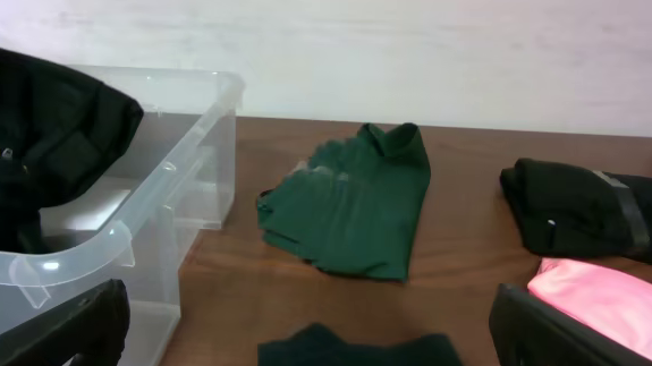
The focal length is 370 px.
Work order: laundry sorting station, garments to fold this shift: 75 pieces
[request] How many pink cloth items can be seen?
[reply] There is one pink cloth item.
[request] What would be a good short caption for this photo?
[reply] Folded and crumpled fabrics beside a clear plastic bin
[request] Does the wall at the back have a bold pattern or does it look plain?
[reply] The wall looks plain and pale, with no bold pattern.
[request] Which one is closer to the lens, point [216, 109] or point [494, 160], in this image?
[reply] When point [216, 109] and point [494, 160] are compared by distance to the camera, the closer is point [216, 109].
[request] I need to know if the green garment at [357, 206] is closer than 430 millimetres to the camera. Reply YES or NO.
[reply] YES
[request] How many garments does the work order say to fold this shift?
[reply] 75 pieces
